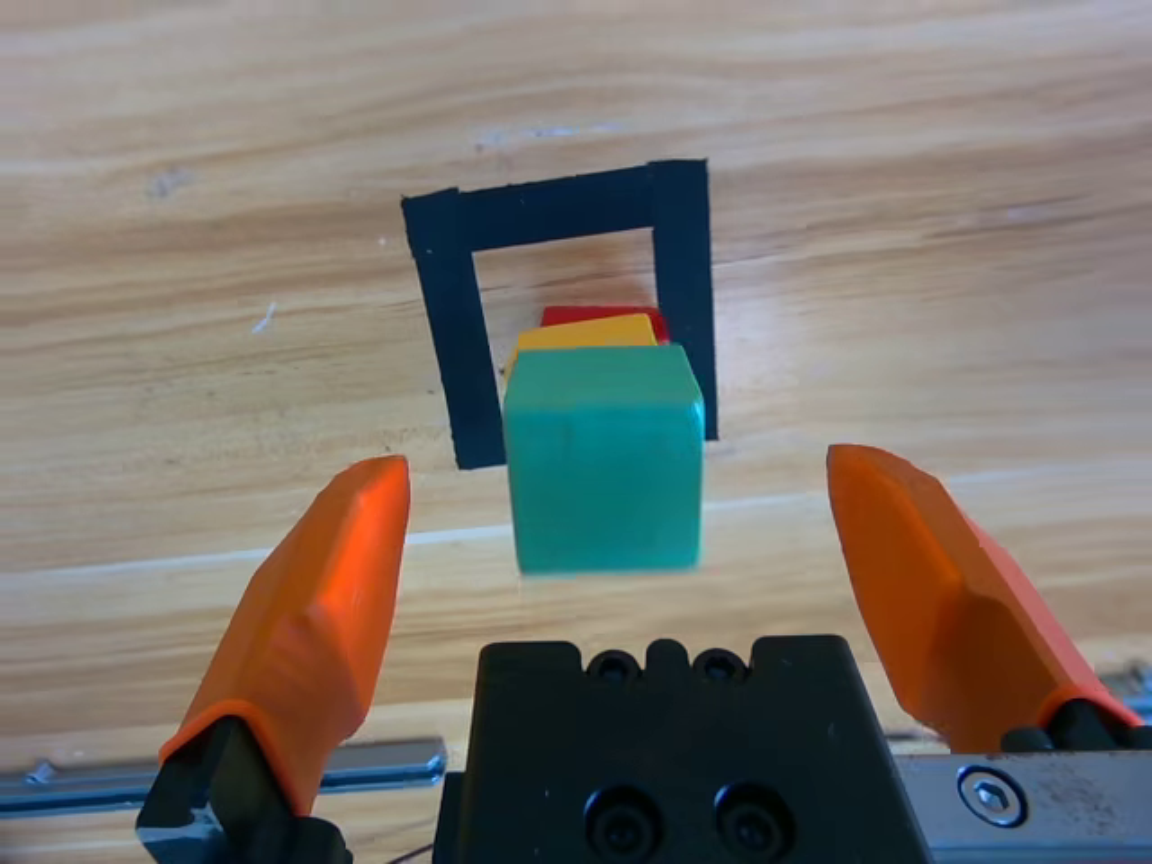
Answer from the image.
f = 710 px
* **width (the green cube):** 3.9 centimetres
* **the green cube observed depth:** 13.8 centimetres
